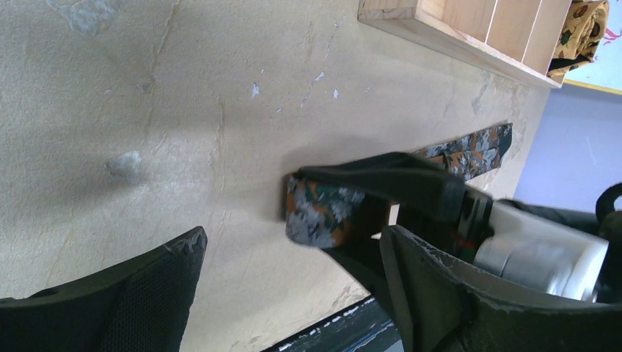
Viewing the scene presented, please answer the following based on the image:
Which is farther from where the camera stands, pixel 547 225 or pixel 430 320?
pixel 547 225

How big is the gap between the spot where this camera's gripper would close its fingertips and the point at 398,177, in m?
0.07

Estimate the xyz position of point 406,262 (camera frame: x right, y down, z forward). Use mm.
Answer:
(37, 34, 127)

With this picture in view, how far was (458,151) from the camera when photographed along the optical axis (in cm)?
42.2

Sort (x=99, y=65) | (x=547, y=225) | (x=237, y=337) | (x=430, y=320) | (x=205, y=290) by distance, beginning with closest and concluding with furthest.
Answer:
(x=430, y=320) → (x=99, y=65) → (x=547, y=225) → (x=205, y=290) → (x=237, y=337)

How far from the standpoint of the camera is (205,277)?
8.46 inches

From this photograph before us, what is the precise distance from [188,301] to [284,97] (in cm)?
13.7

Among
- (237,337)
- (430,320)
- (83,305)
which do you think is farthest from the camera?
(237,337)

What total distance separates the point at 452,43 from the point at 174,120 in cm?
22.9

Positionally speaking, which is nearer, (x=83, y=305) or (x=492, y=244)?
(x=83, y=305)

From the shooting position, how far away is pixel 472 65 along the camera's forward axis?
1.237 feet

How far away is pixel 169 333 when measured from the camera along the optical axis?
0.11m

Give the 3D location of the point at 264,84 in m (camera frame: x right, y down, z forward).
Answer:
(-0.032, -0.059, 0.198)

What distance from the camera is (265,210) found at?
0.759 ft

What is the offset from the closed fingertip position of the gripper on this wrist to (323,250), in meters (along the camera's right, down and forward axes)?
(0.014, 0.027, 0.082)

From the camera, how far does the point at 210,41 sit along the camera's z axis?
168mm

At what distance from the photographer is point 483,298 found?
0.231 feet

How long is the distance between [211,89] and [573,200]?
780 mm

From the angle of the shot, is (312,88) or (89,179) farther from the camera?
(312,88)

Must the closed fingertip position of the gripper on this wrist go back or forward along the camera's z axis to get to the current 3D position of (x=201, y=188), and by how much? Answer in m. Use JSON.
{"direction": "forward", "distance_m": 0.044}

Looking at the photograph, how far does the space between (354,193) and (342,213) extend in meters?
0.02

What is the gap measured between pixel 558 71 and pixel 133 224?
54.4 centimetres

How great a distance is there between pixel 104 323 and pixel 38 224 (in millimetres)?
101

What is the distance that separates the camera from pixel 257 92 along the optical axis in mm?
197

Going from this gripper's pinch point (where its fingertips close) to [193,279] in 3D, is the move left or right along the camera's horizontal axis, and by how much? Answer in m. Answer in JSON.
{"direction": "left", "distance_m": 0.044}

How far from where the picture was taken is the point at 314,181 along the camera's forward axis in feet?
0.72

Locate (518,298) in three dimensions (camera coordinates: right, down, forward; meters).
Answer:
(0.044, 0.026, 0.068)
